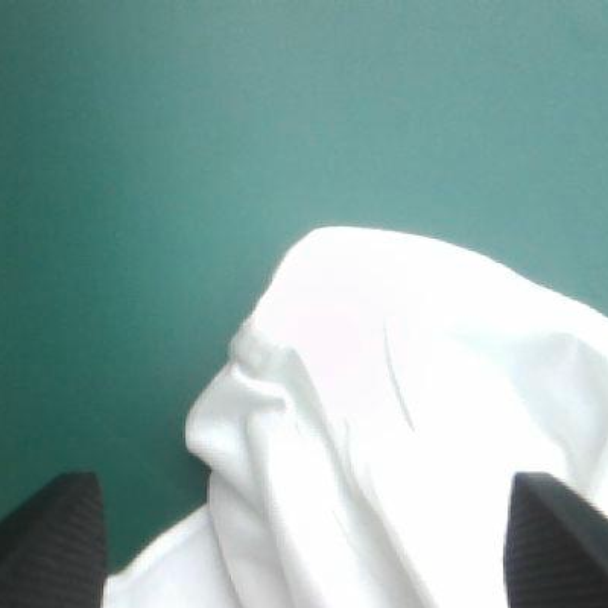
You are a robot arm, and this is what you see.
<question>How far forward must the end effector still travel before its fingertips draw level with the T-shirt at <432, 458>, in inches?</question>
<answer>3.2 inches.</answer>
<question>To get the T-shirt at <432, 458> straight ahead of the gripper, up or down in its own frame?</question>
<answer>Down.</answer>
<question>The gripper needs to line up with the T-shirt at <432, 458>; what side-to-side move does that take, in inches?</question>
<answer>Right 1.4 inches.</answer>
